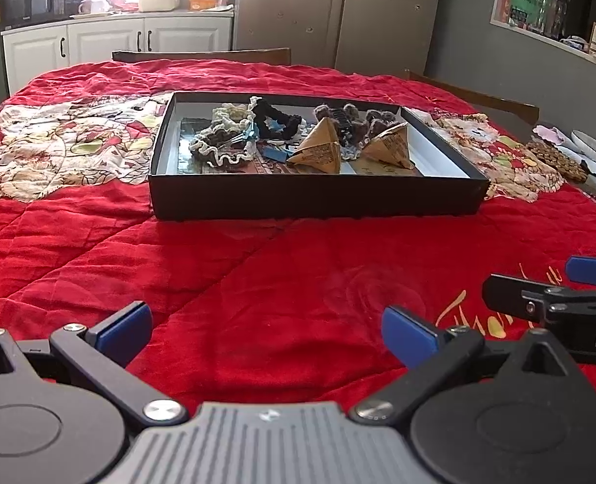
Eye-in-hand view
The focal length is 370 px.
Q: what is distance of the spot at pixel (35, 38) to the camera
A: 134.6 cm
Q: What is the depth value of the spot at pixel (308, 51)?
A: 141.9 cm
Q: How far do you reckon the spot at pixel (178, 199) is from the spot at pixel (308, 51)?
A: 140.4 cm
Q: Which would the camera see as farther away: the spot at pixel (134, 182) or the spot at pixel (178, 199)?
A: the spot at pixel (134, 182)
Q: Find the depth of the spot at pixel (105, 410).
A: 5.7 cm
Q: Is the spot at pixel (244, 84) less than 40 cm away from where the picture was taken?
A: nope
